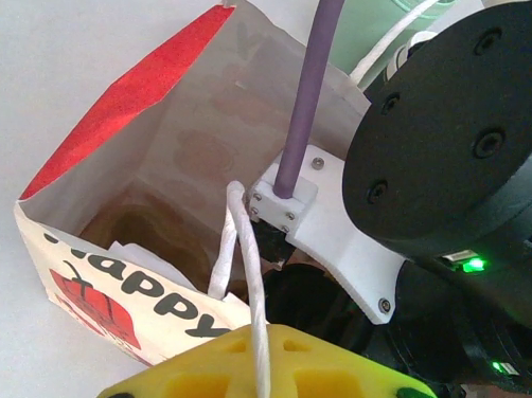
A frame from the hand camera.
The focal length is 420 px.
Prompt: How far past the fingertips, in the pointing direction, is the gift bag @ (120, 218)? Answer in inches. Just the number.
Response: 8.9

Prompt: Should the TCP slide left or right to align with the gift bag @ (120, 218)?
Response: left

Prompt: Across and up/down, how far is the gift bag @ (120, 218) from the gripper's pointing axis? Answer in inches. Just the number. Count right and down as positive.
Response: -4.5, 3.7

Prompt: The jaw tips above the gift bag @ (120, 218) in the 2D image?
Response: no

